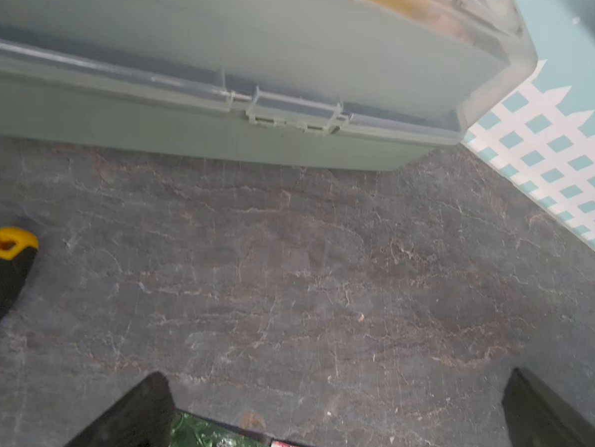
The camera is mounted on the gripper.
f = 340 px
Q: Can you tell if the surface at (565, 303) is more than 100 centimetres away from the camera? Write 1 for yes and 0 for no.
A: 0
Q: Can you tell if the surface at (284, 196) is more than 90 centimetres away from the camera? Write 1 for yes and 0 for no.
A: 0
Q: Can you tell if the surface at (440, 237) is more than 85 centimetres away from the camera? Write 1 for yes and 0 for no.
A: 0
Q: Can you tell if the surface at (23, 314) is more than 10 centimetres away from the camera? Write 1 for yes and 0 for no.
A: 1
Q: Can you tell if the surface at (283, 19) is more than 48 centimetres away from the camera? Write 1 for yes and 0 for no.
A: 0
